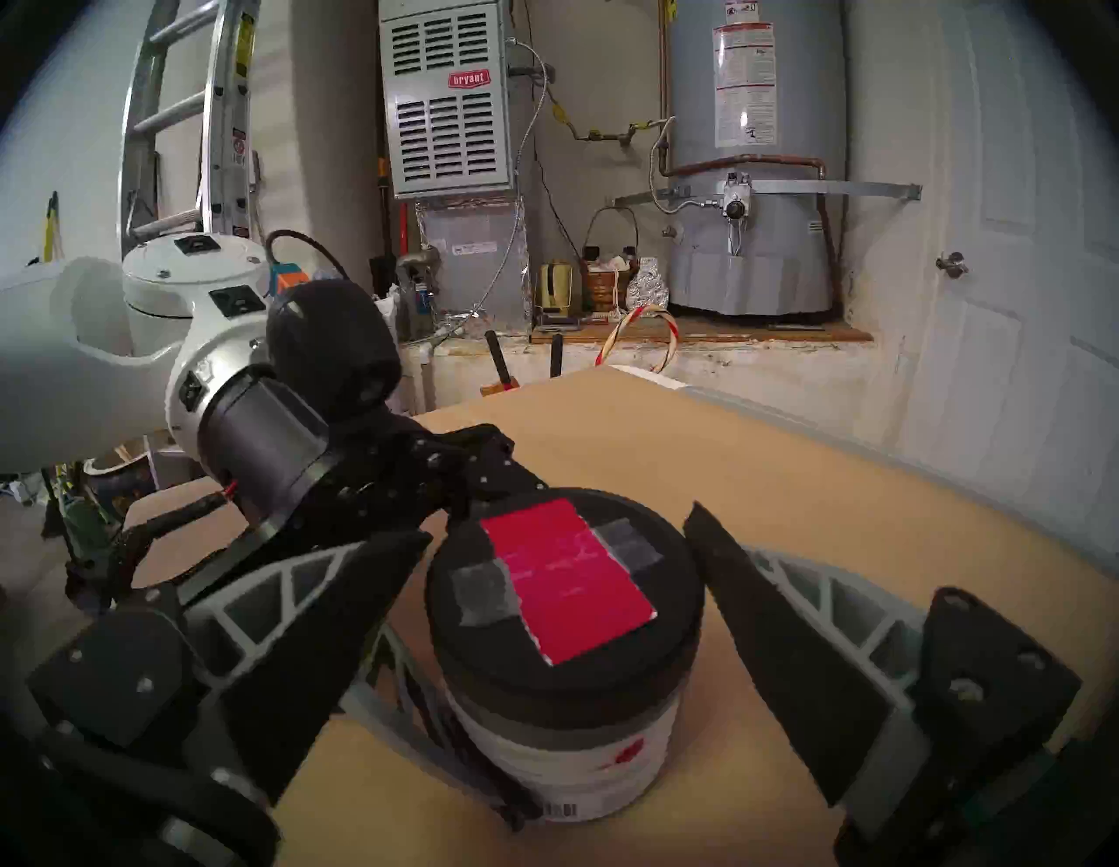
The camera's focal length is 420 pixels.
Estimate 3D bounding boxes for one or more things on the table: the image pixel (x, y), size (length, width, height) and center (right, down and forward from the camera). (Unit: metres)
1. black-lidded white jar: [587, 733]; [0.061, 0.058, 0.088]; [0.002, 0.072, 0.119] m

